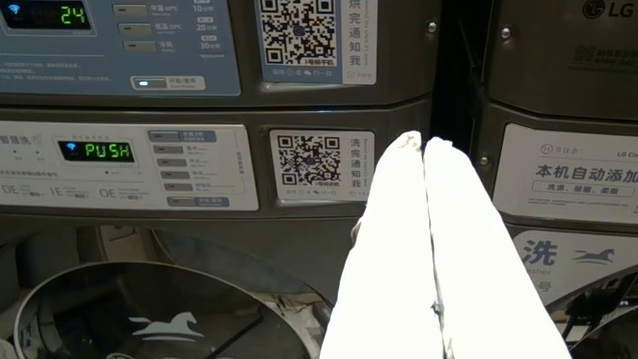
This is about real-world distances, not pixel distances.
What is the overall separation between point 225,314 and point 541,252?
0.398 meters

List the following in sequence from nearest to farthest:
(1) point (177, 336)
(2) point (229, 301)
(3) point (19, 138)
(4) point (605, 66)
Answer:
(4) point (605, 66) → (3) point (19, 138) → (2) point (229, 301) → (1) point (177, 336)

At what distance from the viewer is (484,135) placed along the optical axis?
50.9cm

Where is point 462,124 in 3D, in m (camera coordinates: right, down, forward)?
(0.150, -0.058, 0.541)

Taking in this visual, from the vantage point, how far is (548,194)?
50.9 cm

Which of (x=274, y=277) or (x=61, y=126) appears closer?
(x=61, y=126)

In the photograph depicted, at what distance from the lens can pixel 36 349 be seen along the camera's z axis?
0.799 meters

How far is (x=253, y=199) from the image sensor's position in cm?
55.6

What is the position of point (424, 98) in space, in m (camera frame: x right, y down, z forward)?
(0.100, -0.076, 0.495)

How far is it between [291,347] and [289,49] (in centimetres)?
43.0

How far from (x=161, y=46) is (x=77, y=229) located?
0.274 metres

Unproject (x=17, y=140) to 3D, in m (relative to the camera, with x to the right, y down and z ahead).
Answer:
(-0.286, -0.037, 0.539)

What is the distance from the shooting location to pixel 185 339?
74.2cm

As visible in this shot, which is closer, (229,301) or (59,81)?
(59,81)

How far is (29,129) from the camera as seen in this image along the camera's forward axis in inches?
20.81

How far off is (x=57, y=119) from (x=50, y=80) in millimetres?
42

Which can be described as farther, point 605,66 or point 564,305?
point 564,305

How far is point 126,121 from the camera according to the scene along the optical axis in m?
0.509

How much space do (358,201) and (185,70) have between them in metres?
0.212

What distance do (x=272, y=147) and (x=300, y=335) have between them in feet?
0.989

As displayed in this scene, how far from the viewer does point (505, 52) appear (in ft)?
1.480

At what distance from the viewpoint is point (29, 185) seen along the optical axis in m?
0.574

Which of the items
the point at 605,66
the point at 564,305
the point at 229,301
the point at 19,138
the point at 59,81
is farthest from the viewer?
the point at 229,301
